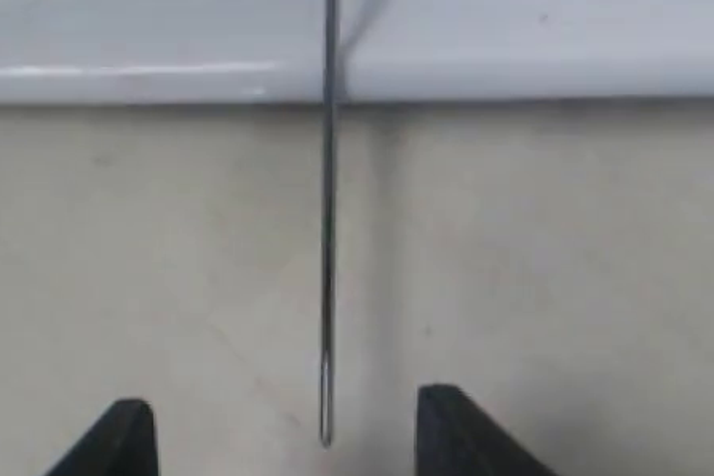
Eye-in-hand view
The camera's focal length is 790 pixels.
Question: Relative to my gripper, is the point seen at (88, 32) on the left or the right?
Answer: Left

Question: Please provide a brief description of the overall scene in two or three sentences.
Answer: A thin, dark metallic rod extends downward from the top of the view, crossing a glossy, pale bluish-white surface and a plain beige-grey surface. Two dark gripper fingers are visible at the bottom edge, one on each side of the rod. Soft shadows fall across the otherwise largely bare background.

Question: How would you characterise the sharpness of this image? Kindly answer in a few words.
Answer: Somewhat soft and slightly blurry.

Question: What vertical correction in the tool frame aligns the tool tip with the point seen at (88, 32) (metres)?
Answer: Up 0.06m

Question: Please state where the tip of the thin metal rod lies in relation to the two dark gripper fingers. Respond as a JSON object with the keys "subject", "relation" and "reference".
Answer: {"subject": "tip of the thin metal rod", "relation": "between", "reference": "the two dark gripper fingers"}

